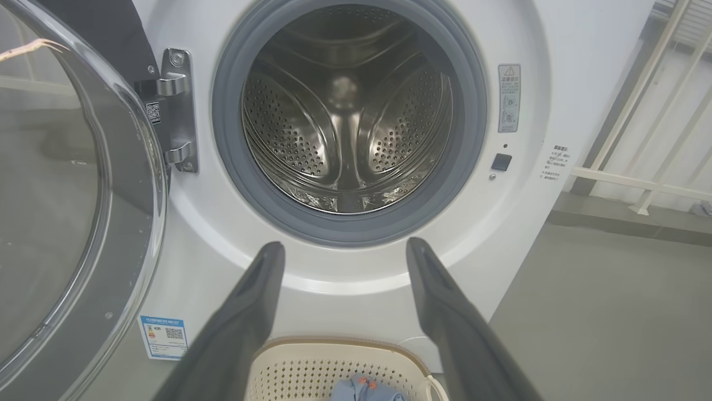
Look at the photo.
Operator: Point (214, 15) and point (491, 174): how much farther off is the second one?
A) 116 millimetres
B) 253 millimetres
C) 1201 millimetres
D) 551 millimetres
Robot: A)
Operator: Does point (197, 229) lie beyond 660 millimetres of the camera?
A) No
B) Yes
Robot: A)
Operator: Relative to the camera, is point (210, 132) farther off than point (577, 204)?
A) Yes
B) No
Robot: B)
